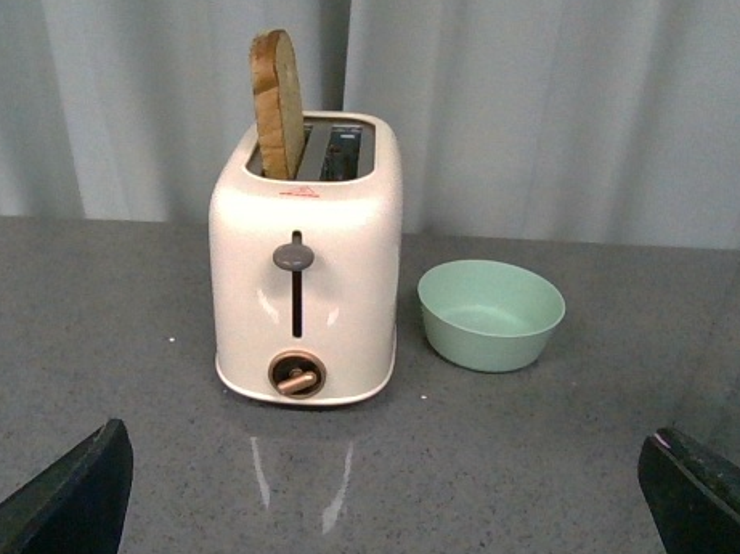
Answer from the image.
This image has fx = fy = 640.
* **the bread slice at pixel column 272, row 55 from fingertips, gripper axes:** Left 1.6 inches / up 0.3 inches / forward 14.4 inches.
